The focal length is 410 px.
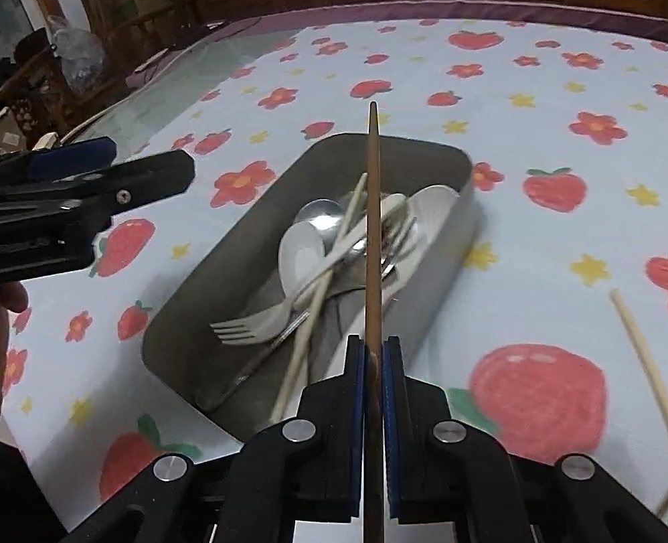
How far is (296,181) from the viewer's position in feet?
0.937

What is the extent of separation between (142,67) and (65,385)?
1.520m

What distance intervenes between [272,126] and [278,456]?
1.418 feet

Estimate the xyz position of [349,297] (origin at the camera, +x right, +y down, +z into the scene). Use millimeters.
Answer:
(10, 16, 256)

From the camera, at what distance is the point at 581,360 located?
0.187m

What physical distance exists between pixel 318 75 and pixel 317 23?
81.5 centimetres

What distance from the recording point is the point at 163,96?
69.7 cm

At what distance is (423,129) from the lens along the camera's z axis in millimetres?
365

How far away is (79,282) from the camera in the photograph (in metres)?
0.362

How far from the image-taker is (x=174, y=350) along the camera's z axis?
0.229 metres

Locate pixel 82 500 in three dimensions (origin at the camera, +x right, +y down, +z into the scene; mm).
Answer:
(-172, 154, 207)

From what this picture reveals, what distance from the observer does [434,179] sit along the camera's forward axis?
0.877 ft

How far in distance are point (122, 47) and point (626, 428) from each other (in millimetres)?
1990

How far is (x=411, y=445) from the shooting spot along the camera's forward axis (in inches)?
3.10

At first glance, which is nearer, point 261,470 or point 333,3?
point 261,470

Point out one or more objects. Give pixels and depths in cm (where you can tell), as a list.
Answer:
- pale chopstick (664,402): 15.3 cm
- brown chopstick (373,225)
- tray (215,293): 24.9 cm

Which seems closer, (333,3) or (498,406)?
(498,406)

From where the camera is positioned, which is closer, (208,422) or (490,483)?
(490,483)
